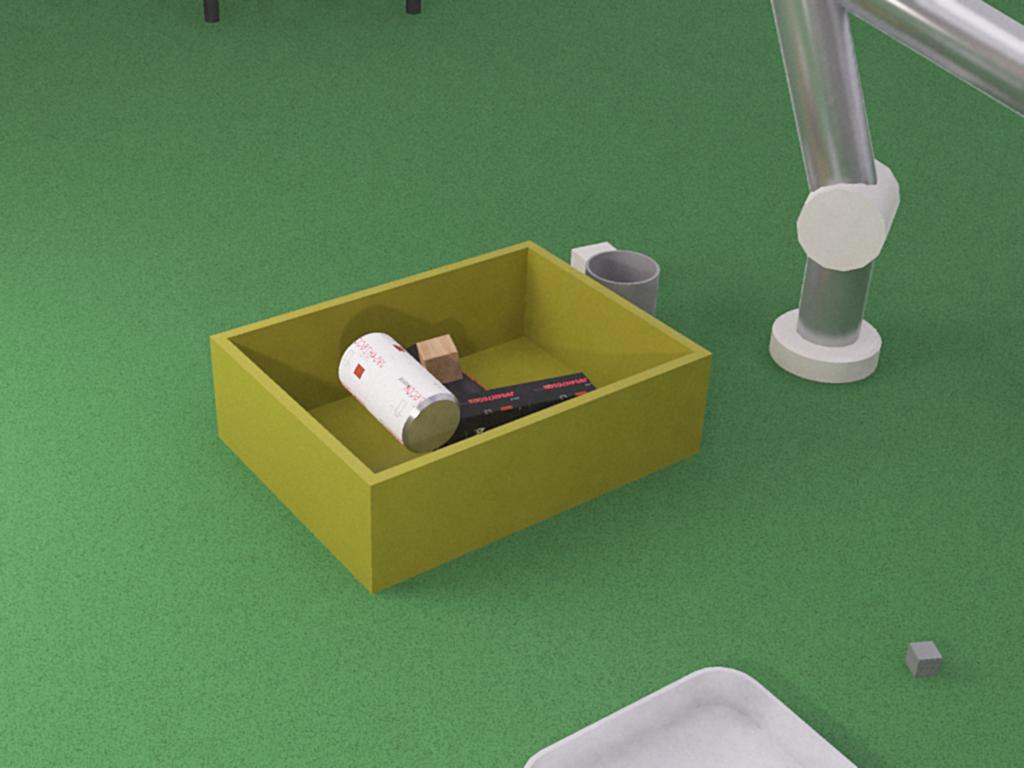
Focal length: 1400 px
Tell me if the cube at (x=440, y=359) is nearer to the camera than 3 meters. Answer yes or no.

yes

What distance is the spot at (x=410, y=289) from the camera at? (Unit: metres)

approx. 1.50 meters

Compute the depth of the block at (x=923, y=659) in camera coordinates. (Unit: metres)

approx. 1.17 meters

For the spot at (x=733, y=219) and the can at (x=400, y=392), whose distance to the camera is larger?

the spot at (x=733, y=219)

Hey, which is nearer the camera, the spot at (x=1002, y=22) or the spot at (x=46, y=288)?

the spot at (x=1002, y=22)

